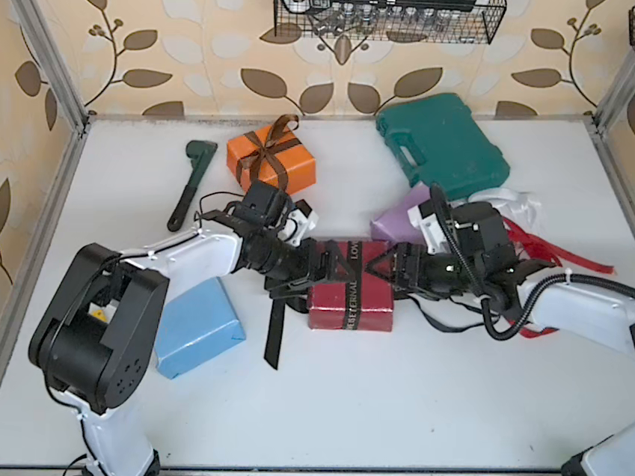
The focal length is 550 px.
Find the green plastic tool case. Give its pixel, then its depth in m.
(439, 144), 1.123 m
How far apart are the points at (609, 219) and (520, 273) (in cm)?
49.2
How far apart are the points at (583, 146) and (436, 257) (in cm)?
58.9
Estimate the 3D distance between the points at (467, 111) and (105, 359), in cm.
92.1
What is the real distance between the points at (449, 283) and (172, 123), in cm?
71.7
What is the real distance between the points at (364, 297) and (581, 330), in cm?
35.1
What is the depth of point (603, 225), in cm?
105.0
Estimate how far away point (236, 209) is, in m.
0.77
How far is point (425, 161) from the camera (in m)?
1.09
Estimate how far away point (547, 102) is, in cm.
123.3
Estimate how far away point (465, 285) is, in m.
0.77
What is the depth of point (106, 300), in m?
0.54
